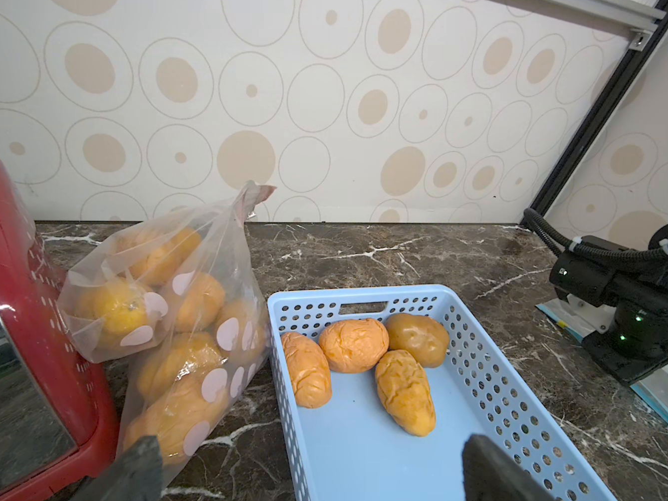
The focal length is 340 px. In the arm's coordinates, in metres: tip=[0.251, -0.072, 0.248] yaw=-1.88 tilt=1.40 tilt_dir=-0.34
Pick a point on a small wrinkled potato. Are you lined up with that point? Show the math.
Small wrinkled potato: at (403, 390)
Where the gripper would land, going straight down: below the picture
Error right in the picture: about 0.138 m
Error up in the picture: about 0.164 m
Picture right, in the arm's axes = (cos(yaw), sin(yaw)) = (cos(-1.88), sin(-1.88)) = (-0.304, -0.953)
Picture up, in the arm's axes = (-sin(yaw), cos(yaw)) = (0.953, -0.304)
Move = error right * picture right + error up * picture up = 0.138 * (-0.304, -0.953) + 0.164 * (0.953, -0.304) = (0.114, -0.181) m
Target = tip + move = (0.251, -0.072) + (0.114, -0.181) = (0.365, -0.253) m
Length of the move = sqrt(0.114^2 + (-0.181)^2) = 0.214 m
Lined up (within 0.02 m)? 0.214 >= 0.02, so no
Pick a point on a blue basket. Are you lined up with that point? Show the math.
Blue basket: at (377, 481)
Where the gripper would land, going straight down: below the picture
Error right in the picture: about 0.111 m
Error up in the picture: about 0.096 m
Picture right, in the arm's axes = (cos(yaw), sin(yaw)) = (cos(-1.88), sin(-1.88)) = (-0.304, -0.953)
Picture up, in the arm's axes = (-sin(yaw), cos(yaw)) = (0.953, -0.304)
Move = error right * picture right + error up * picture up = 0.111 * (-0.304, -0.953) + 0.096 * (0.953, -0.304) = (0.058, -0.135) m
Target = tip + move = (0.251, -0.072) + (0.058, -0.135) = (0.309, -0.207) m
Length of the move = sqrt(0.058^2 + (-0.135)^2) = 0.147 m
Lined up (within 0.02 m)? 0.147 >= 0.02, so no
